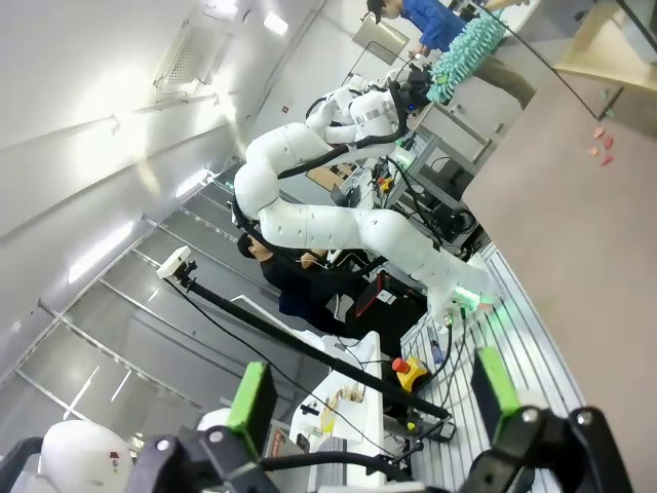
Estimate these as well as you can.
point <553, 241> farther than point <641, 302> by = 9.2 inches.
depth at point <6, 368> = 78.1 inches.
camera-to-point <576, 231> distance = 21.7 inches.
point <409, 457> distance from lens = 29.1 inches.
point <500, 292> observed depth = 32.1 inches.
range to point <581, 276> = 19.4 inches.
